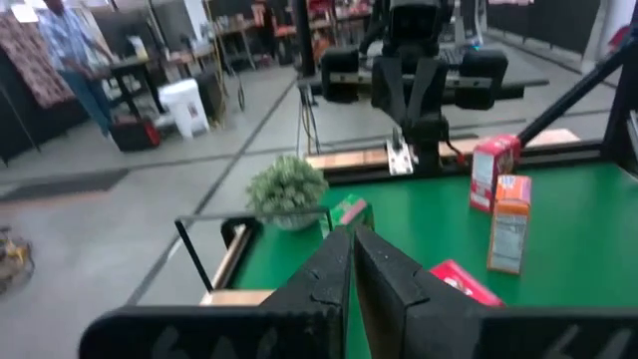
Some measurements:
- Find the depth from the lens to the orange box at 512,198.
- 40.6 cm.
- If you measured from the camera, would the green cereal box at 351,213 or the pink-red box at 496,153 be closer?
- The green cereal box.
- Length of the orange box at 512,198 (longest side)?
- 13.7 cm.
